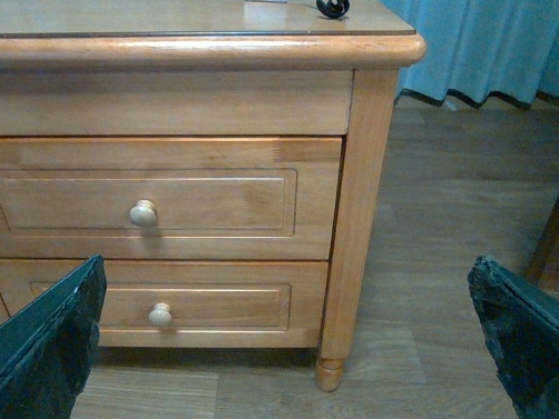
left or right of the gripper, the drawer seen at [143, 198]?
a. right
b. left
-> b.
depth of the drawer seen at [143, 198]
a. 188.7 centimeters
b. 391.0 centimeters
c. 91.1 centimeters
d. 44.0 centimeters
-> d.
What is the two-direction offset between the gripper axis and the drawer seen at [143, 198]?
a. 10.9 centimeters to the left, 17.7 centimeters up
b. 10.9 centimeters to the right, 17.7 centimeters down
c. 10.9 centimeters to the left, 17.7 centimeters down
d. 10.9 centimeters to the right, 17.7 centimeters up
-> c.
